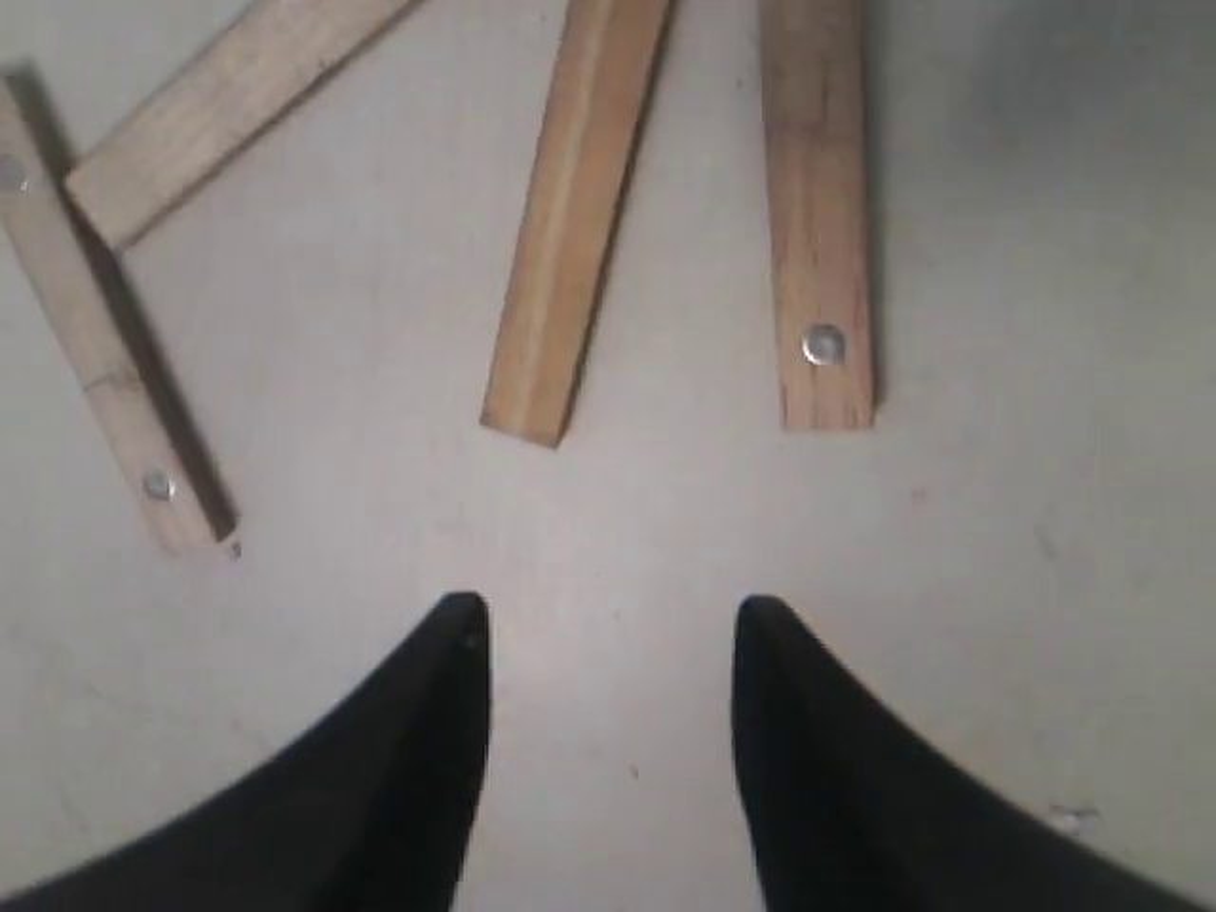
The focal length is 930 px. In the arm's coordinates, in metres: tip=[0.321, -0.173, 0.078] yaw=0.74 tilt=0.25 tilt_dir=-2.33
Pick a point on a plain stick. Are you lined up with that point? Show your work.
Plain stick: pixel (580, 211)
Spot straight below the gripper: (712, 418)
Error right in the picture ≈ -0.028 m
Error up in the picture ≈ 0.042 m
Picture right, in the arm's axes = (cos(yaw), sin(yaw)) = (cos(0.74), sin(0.74)) = (0.738, 0.674)
Picture up, in the arm's axes = (-sin(yaw), cos(yaw)) = (-0.674, 0.738)
Move = error right × picture right + error up × picture up = -0.028 × (0.738, 0.674) + 0.042 × (-0.674, 0.738) = (-0.049, 0.012) m
New position = tip + move = (0.321, -0.173) + (-0.049, 0.012) = (0.272, -0.161) m
Distance to move = √((-0.049)² + 0.012²) = 0.050 m
Lined up (within 0.02 m)? 0.050 ≥ 0.02, so no
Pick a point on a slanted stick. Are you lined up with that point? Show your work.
Slanted stick: pixel (230, 97)
Spot straight below the gripper: (712, 418)
Error right in the picture ≈ -0.101 m
Error up in the picture ≈ 0.063 m
Picture right, in the arm's axes = (cos(yaw), sin(yaw)) = (cos(0.74), sin(0.74)) = (0.738, 0.674)
Picture up, in the arm's axes = (-sin(yaw), cos(yaw)) = (-0.674, 0.738)
Move = error right × picture right + error up × picture up = -0.101 × (0.738, 0.674) + 0.063 × (-0.674, 0.738) = (-0.117, -0.022) m
New position = tip + move = (0.321, -0.173) + (-0.117, -0.022) = (0.204, -0.195) m
Distance to move = √((-0.117)² + (-0.022)²) = 0.119 m
Lined up (within 0.02 m)? 0.119 ≥ 0.02, so no
